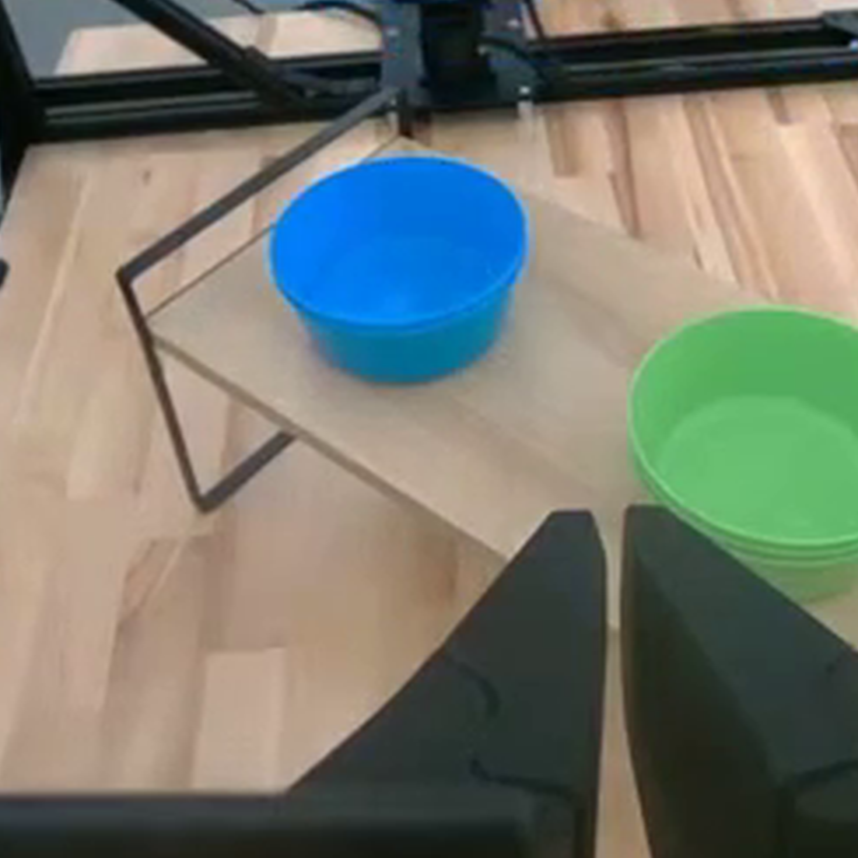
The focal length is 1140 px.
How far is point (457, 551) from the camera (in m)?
0.640
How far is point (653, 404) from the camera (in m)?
0.463
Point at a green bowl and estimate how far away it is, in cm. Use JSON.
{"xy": [782, 404], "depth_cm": 48.3}
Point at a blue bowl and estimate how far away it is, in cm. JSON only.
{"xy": [400, 236], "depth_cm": 58.2}
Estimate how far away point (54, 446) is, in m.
0.709
